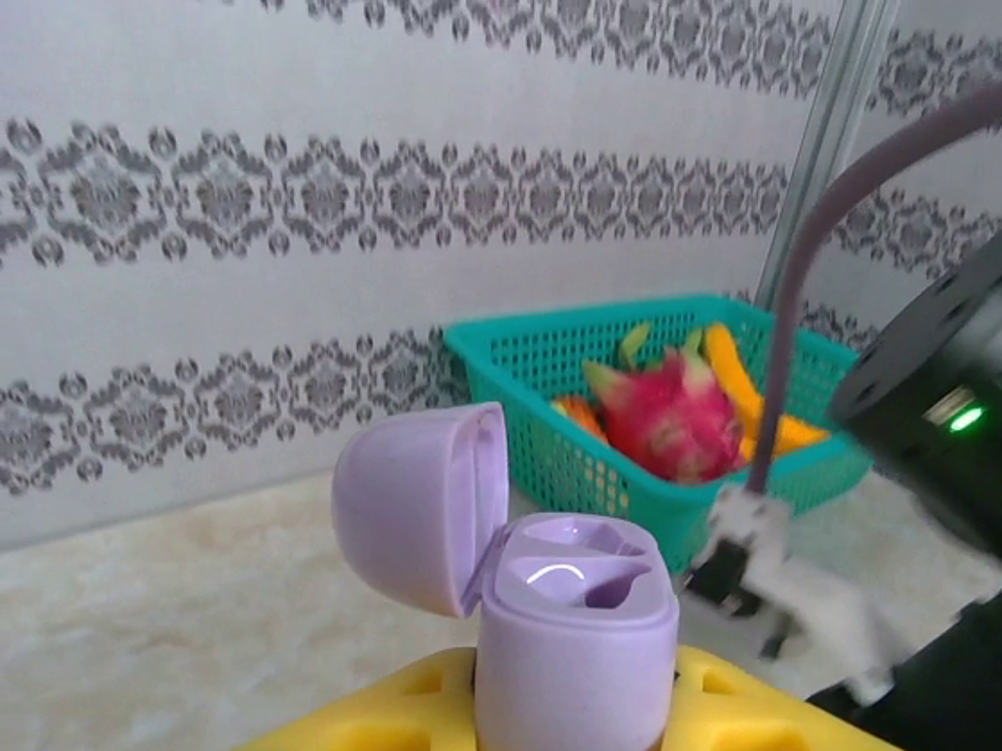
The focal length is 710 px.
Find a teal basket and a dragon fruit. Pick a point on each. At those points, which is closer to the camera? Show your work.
Teal basket: pixel (524, 359), depth ≈ 59.1 cm
Dragon fruit: pixel (667, 416), depth ≈ 51.4 cm
Depths: 51.4 < 59.1
Closer to the camera: dragon fruit
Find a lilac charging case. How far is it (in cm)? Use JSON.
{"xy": [570, 590], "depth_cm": 8.1}
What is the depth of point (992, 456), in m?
0.151
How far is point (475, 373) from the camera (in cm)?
49.8
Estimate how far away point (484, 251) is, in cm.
53.8
